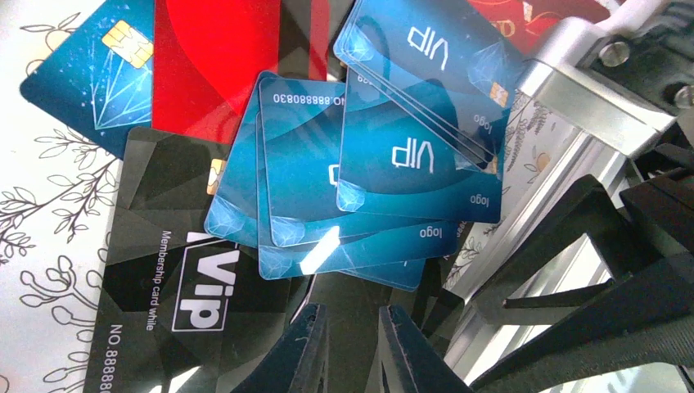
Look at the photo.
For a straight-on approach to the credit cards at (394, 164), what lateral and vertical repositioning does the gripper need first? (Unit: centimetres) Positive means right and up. [+1.5, +2.6]
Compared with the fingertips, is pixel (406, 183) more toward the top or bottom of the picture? top
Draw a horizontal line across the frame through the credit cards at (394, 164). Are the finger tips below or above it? below
